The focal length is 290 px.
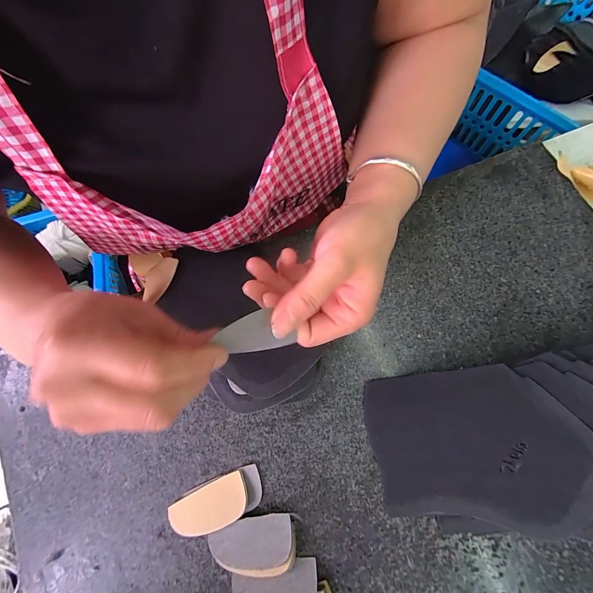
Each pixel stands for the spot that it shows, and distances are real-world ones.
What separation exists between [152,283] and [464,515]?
0.348 metres

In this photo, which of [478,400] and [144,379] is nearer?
[144,379]

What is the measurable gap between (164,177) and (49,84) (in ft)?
0.233

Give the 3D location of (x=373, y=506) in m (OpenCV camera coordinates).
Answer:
(0.067, 0.182, 0.249)

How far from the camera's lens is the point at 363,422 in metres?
0.263

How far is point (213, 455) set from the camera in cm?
26.8

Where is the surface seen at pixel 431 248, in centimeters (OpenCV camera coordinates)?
(13.8, -4.9, 29.5)

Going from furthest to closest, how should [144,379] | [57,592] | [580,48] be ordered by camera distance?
[580,48]
[57,592]
[144,379]

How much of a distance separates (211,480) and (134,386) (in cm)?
17.0

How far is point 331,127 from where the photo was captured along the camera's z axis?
0.722 feet

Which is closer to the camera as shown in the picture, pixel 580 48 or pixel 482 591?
pixel 482 591

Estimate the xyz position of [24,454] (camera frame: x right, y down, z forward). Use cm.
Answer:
(-26.2, 15.2, 27.9)

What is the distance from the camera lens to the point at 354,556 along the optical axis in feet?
0.794

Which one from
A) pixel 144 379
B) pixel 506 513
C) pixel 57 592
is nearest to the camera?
pixel 144 379

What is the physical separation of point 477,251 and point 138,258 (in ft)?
1.193

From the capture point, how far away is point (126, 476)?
0.880 ft

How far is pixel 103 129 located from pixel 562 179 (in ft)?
1.358

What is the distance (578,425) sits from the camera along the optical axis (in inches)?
8.38

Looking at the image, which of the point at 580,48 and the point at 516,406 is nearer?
the point at 516,406

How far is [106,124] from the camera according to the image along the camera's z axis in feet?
0.564

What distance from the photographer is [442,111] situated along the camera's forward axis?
0.237 metres

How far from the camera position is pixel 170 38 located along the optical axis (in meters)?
0.156

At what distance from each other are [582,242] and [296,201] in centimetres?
28.6
